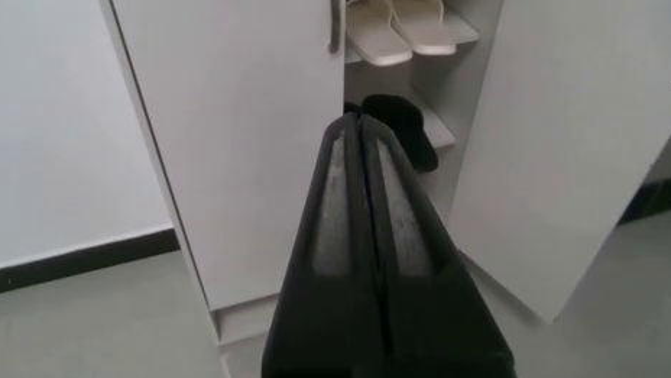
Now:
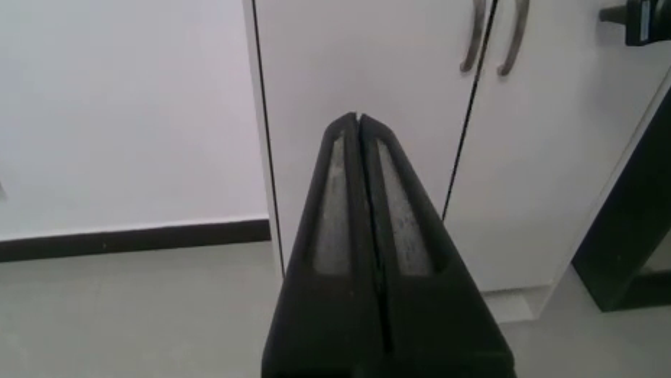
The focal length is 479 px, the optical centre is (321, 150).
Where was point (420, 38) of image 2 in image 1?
[285, 26]
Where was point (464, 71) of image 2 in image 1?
[333, 53]
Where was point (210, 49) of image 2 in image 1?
[92, 61]
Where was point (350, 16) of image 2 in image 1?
[213, 11]
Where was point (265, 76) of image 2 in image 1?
[138, 78]
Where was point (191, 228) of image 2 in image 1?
[104, 247]
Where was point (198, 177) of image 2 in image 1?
[103, 194]
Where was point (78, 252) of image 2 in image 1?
out of view
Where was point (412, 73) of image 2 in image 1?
[285, 59]
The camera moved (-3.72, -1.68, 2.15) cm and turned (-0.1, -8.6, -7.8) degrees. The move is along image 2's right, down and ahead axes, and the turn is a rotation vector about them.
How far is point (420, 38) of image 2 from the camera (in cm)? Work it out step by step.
Match in image 1: (285, 26)
Lens distortion: small
Without the rotation = (285, 26) rotated by (0.1, 8.6, 7.8) degrees = (374, 26)
Shift in x = 374 - 420 = -46 px
Pixels from centre = 374 - 321 = 53 px
Depth = (focal length · move right - pixels from centre · move ahead) / shift = (479 · (-3.72) - 53 · 2.15) / (-46) = (-1781.88 - 113.95) / (-46) = -1895.83 / (-46) = 41.2 cm
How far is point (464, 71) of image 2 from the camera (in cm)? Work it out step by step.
Match in image 1: (333, 53)
Lens distortion: small
Without the rotation = (333, 53) rotated by (0.1, 8.6, 7.8) degrees = (419, 58)
Shift in x = 419 - 464 = -45 px
Pixels from centre = 419 - 321 = 98 px
Depth = (focal length · move right - pixels from centre · move ahead) / shift = (479 · (-3.72) - 98 · 2.15) / (-45) = (-1781.88 - 210.7) / (-45) = -1992.58 / (-45) = 44.3 cm
